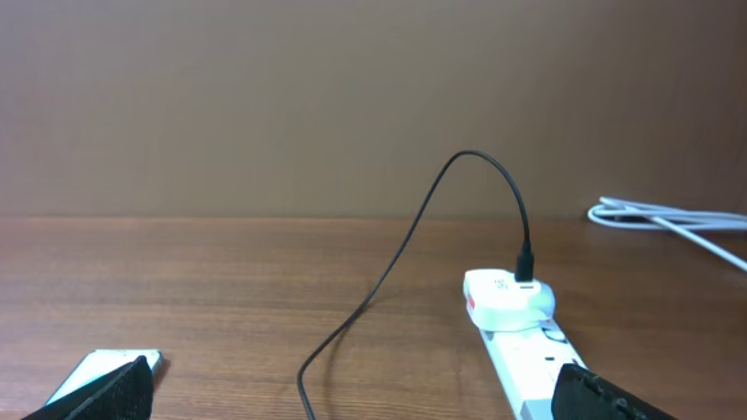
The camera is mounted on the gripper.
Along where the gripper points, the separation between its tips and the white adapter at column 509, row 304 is 213 mm.
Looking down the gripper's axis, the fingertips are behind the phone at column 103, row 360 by 205 mm.
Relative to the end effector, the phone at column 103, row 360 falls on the left.
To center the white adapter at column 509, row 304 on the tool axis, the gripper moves 126 mm to the right and 124 mm down.
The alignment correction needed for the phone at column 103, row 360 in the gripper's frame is 215 mm to the left and 177 mm down.
